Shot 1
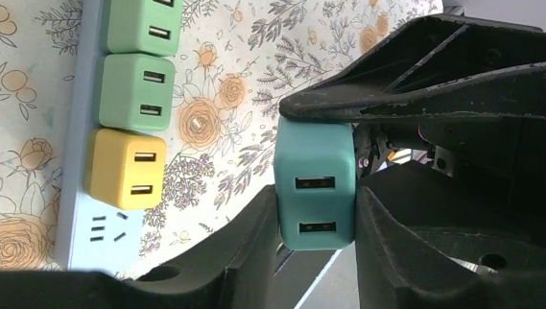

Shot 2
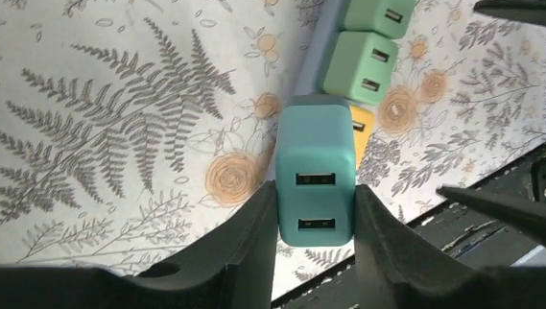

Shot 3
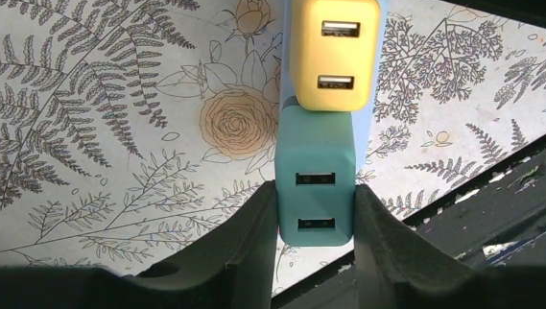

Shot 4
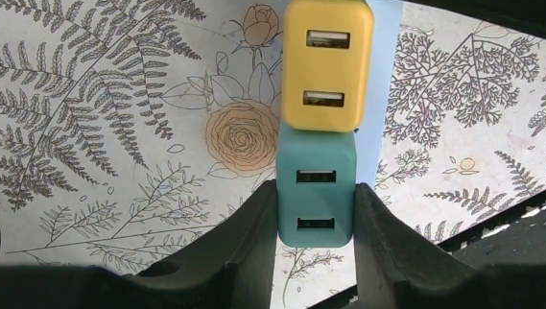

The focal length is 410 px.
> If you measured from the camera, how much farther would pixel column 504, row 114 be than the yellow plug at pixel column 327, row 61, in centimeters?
7.4
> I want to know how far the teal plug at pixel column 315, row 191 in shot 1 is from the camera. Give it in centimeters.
12.9
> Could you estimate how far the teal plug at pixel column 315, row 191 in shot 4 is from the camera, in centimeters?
13.1
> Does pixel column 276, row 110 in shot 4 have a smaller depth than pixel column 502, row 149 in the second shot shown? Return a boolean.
true
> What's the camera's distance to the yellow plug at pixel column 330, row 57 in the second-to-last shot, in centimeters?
13.3
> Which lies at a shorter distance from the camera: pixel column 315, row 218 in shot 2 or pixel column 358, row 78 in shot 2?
pixel column 315, row 218 in shot 2
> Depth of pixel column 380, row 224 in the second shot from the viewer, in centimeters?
9.9
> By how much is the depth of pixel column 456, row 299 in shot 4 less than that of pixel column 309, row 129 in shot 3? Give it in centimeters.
9.5
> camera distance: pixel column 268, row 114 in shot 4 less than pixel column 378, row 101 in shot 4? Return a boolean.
false
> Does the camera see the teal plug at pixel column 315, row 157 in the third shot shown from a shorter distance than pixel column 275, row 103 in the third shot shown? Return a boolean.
true
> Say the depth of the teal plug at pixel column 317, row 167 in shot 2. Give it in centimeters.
12.7
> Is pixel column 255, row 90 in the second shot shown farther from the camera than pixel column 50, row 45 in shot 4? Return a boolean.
true
